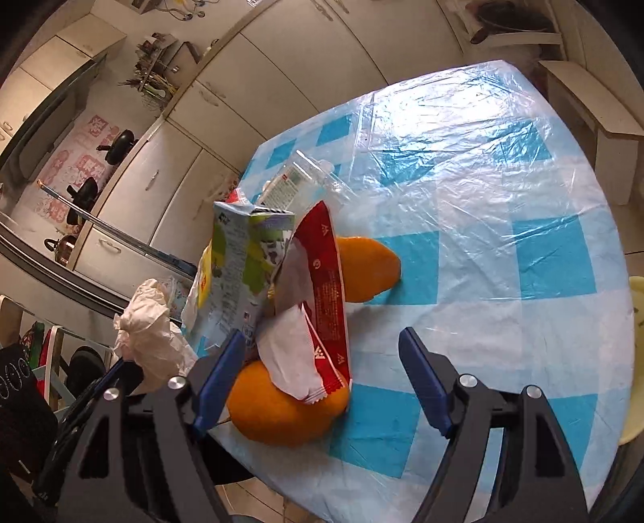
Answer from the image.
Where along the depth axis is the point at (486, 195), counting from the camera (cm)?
15 cm

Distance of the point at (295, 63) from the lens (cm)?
78 cm

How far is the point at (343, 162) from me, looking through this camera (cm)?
27 cm

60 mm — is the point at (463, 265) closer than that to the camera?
nope

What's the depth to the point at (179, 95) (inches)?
37 in

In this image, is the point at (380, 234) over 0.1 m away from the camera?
yep

